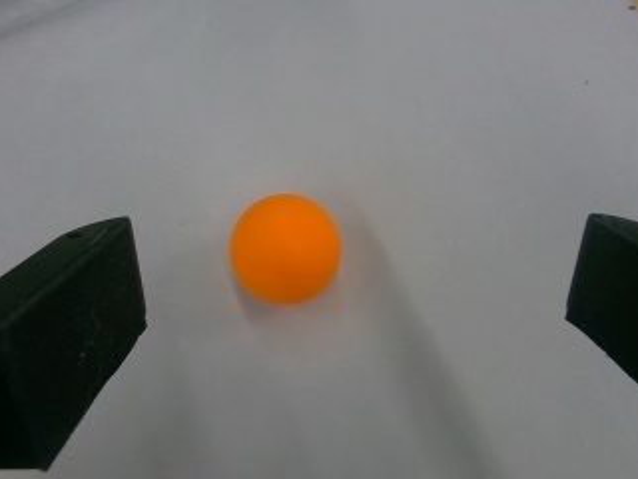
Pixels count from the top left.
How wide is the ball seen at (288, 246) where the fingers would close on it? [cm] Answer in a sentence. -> Measured across, the ball seen at (288, 246) comes to 3.9 cm.
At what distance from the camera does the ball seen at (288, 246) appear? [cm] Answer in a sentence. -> The depth of the ball seen at (288, 246) is 14.2 cm.
